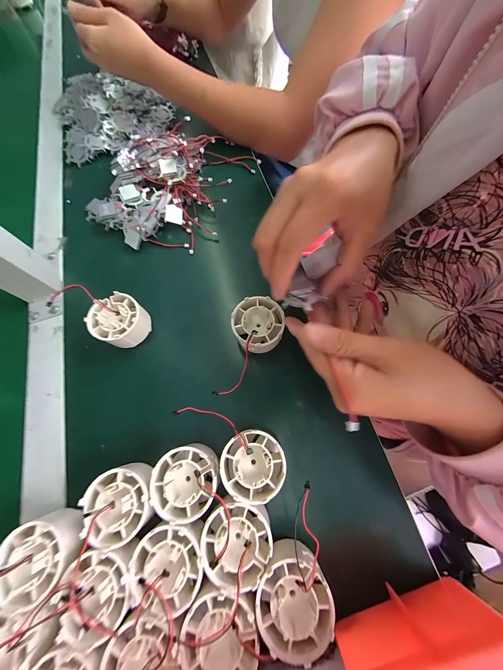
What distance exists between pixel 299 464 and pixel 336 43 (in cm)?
49.7

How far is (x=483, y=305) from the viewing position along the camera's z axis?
0.156 m

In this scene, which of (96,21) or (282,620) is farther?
(96,21)

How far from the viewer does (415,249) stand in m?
0.192

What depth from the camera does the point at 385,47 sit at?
8.58 inches

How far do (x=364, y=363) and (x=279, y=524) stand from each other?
0.554ft

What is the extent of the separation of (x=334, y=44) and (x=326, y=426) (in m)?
0.464

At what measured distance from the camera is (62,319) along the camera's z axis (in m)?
0.275

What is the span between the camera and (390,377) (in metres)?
0.135

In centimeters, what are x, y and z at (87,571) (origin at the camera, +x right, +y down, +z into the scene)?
(-11.8, 17.1, 16.5)

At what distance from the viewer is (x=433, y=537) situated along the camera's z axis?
598 millimetres

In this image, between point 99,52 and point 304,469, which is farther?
point 99,52

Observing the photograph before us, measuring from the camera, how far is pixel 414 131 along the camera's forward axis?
0.642 feet

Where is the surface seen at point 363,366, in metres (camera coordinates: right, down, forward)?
(0.070, 0.020, 0.144)

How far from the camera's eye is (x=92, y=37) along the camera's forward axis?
309mm

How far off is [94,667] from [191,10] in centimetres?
88.7

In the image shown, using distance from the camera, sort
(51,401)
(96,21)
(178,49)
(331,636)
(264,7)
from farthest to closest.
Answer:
(264,7) → (178,49) → (96,21) → (51,401) → (331,636)

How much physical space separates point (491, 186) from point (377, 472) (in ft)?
0.845

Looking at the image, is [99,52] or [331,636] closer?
[331,636]

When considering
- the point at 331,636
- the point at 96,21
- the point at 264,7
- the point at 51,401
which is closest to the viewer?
the point at 331,636

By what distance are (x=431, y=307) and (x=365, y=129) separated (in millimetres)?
149

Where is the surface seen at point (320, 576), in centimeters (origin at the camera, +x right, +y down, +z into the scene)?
(4.9, 17.1, 16.1)

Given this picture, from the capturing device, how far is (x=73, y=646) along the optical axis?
0.496 feet
